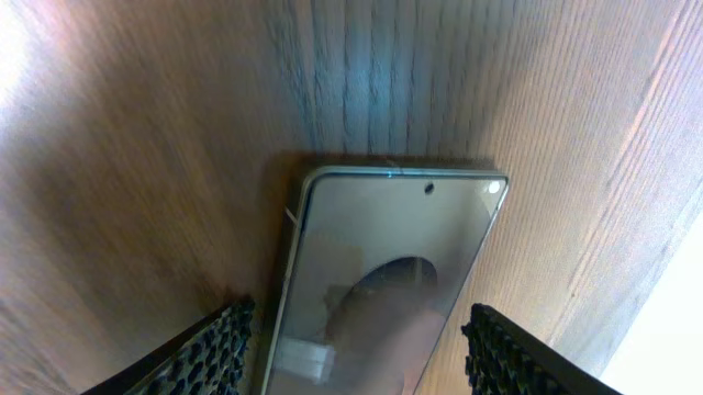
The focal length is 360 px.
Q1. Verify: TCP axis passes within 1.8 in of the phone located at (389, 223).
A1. yes

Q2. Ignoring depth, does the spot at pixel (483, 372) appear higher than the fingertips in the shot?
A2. no

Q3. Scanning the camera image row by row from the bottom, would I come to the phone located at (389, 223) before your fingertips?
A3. no

